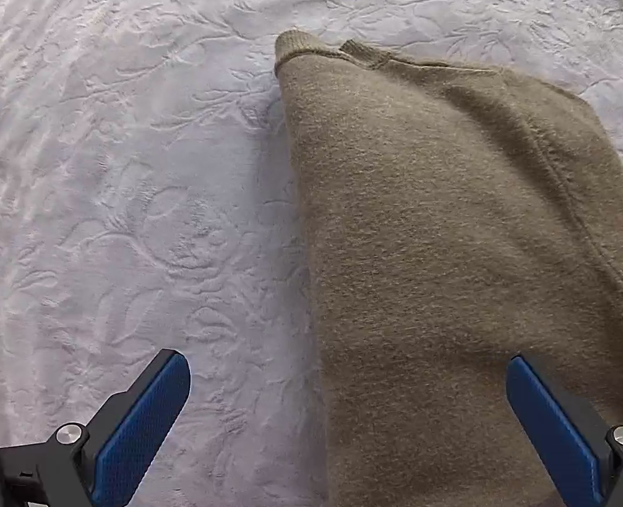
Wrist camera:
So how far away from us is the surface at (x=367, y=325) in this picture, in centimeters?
Around 17.5 cm.
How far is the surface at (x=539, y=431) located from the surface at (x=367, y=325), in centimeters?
Around 10.0 cm.
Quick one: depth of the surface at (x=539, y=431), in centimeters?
Around 8.4 cm.
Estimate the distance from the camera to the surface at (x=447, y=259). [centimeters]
Around 18.0 cm.
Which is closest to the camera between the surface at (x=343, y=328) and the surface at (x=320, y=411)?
The surface at (x=343, y=328).
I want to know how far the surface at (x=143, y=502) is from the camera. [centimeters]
Around 20.9 cm.
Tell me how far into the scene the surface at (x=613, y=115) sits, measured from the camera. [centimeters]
Around 23.1 cm.
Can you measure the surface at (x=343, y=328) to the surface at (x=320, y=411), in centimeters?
Around 7.2 cm.
